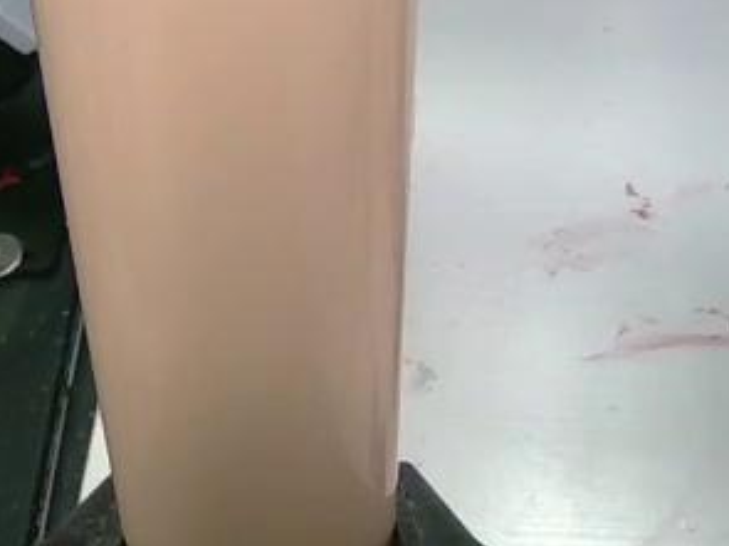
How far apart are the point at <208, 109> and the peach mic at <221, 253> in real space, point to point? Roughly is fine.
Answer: around 12 millimetres
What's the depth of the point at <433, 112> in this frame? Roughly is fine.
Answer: around 581 millimetres
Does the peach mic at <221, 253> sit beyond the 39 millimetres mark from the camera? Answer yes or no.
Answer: yes
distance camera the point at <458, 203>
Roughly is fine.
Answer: around 542 millimetres
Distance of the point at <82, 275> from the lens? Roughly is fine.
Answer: around 89 millimetres
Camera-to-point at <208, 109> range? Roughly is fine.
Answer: around 76 millimetres
